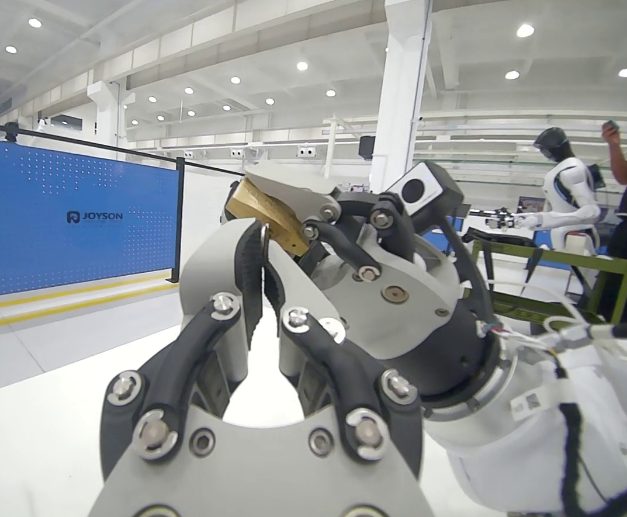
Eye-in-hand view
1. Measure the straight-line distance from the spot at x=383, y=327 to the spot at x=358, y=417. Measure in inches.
approx. 3.7 inches
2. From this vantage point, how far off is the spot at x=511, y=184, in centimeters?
approx. 573.4 centimeters
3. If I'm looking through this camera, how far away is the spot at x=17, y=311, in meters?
approx. 1.357 meters
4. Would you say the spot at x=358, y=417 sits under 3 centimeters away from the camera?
no
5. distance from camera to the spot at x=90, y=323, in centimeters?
approx. 147.0 centimeters
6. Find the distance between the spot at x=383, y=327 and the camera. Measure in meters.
approx. 0.157 meters
